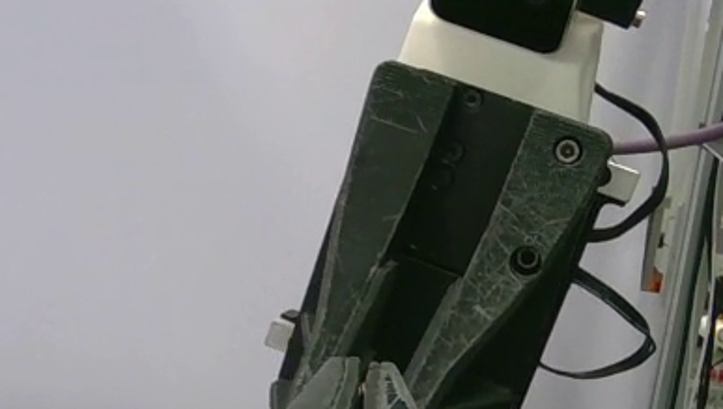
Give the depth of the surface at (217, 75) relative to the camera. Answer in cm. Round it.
84
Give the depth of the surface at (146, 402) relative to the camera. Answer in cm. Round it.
88
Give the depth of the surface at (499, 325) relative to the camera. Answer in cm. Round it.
19
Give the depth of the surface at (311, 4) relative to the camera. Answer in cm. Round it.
82
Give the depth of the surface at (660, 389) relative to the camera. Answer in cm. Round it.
82
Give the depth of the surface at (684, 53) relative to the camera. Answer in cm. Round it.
83
